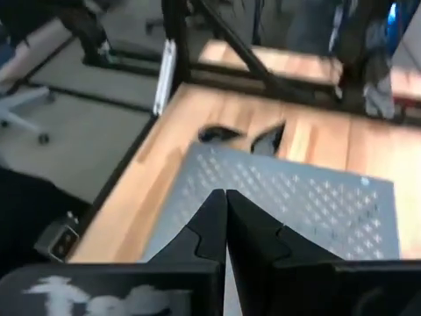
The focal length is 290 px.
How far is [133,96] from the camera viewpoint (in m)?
1.966

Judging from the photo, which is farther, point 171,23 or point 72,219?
point 171,23

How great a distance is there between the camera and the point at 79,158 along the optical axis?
5.374 feet

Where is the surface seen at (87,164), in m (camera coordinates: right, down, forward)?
(-0.702, 0.037, 1.602)

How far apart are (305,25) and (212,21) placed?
1809mm

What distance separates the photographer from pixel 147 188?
0.495 metres

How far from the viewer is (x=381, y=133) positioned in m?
0.550

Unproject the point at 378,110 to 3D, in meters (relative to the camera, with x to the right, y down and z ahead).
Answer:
(0.322, -0.090, 0.550)

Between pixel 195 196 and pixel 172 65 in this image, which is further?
pixel 172 65

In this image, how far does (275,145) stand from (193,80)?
0.851ft

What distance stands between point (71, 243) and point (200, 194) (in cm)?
24.1

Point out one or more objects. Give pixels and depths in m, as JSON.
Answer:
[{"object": "board", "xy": [275, 200], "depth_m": 0.297}]

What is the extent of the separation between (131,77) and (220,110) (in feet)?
5.571

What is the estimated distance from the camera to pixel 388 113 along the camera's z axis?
546 millimetres

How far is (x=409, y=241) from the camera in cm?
42.0

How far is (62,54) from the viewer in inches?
92.85

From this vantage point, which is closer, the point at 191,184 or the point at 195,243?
the point at 195,243

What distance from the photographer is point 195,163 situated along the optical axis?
1.085 ft
